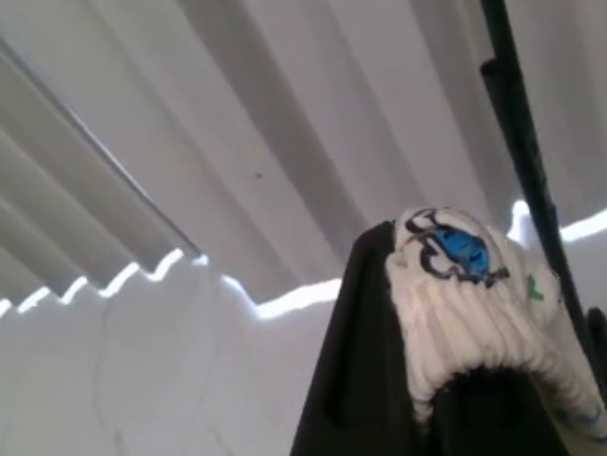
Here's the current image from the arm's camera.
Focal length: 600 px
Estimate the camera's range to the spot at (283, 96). 119.6 centimeters.
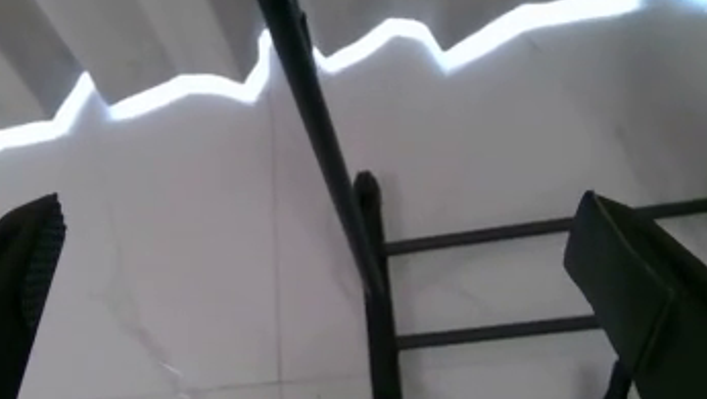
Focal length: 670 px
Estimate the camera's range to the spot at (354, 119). 108.2 centimeters.
